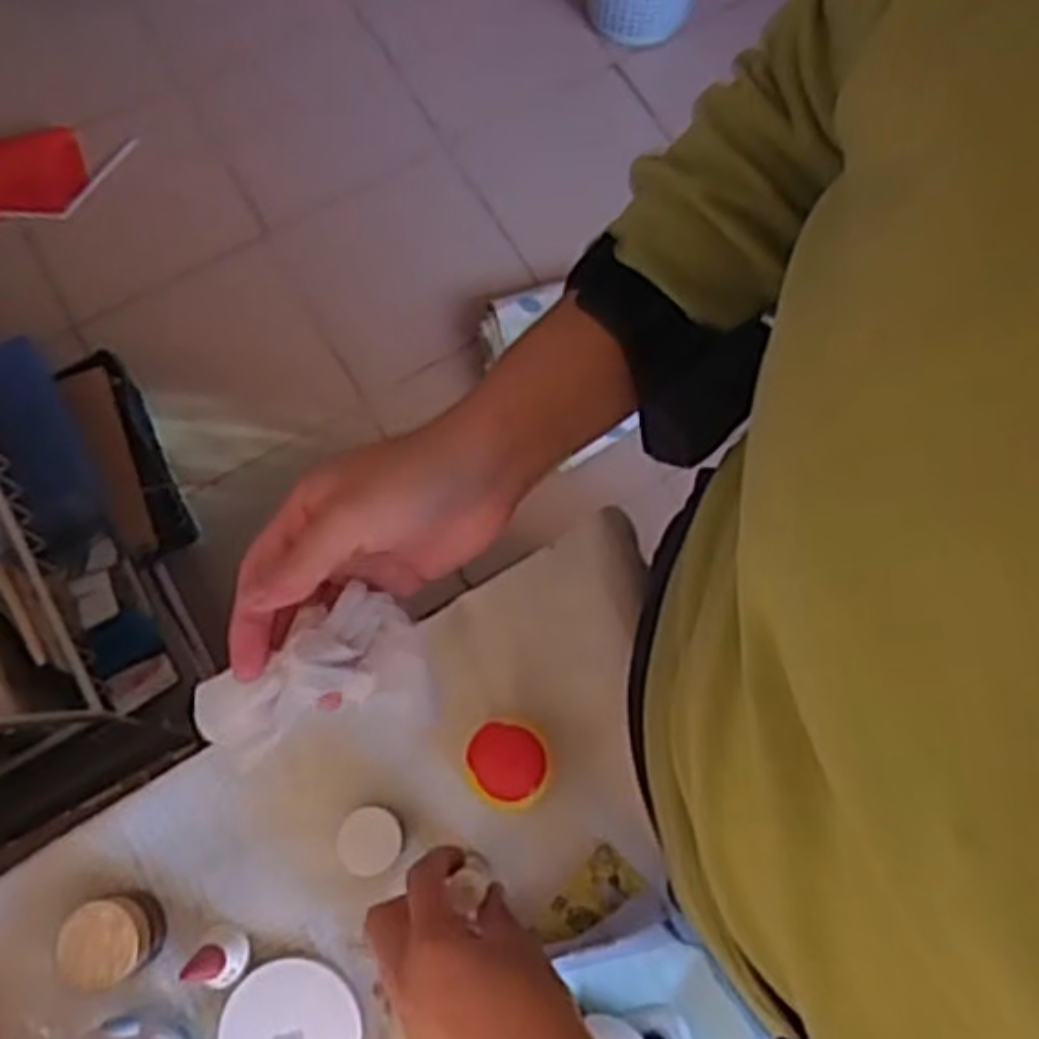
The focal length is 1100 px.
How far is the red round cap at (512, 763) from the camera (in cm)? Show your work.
Edge pixels: (507, 720), (507, 807)
Real size ~ 4.8 cm
Size in the image = 807 - 720 = 87 px
Depth = focal length * real size / size in the image = 1100 * 4.8 / 87 = 60.7 cm
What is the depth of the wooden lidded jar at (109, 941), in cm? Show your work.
Edge pixels: (55, 941), (162, 941)
Real size ~ 5.5 cm
Size in the image = 162 - 55 = 107 px
Depth = focal length * real size / size in the image = 1100 * 5.5 / 107 = 56.5 cm
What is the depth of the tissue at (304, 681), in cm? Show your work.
Edge pixels: (194, 693), (433, 693)
Real size ~ 9.9 cm
Size in the image = 433 - 194 = 239 px
Depth = focal length * real size / size in the image = 1100 * 9.9 / 239 = 45.6 cm
